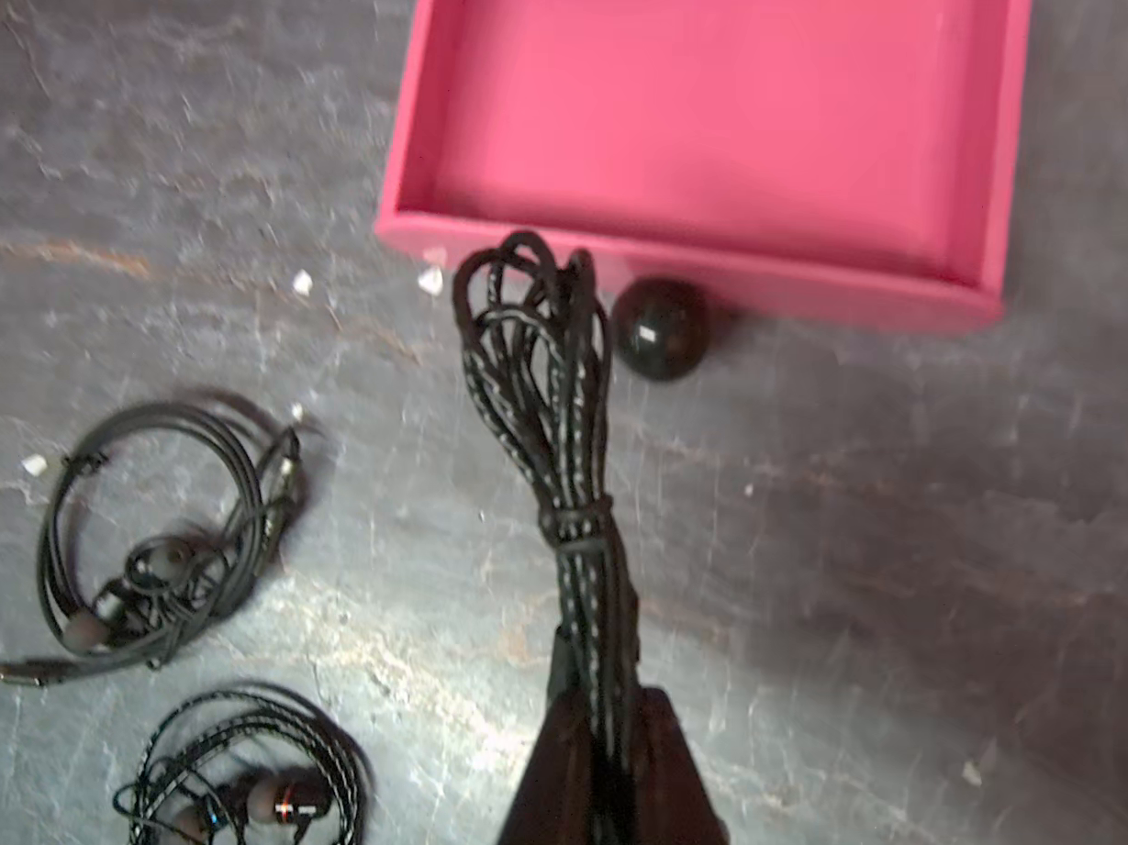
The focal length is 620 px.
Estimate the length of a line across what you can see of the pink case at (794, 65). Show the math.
True span ≈ 17.2 cm
Opposite edges: (413, 28), (1020, 87)
Span in the image = √((1020 - 413)² + (87 - 28)²) = 610 px
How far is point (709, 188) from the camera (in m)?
0.203
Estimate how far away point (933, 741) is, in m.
0.179
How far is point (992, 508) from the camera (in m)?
0.187
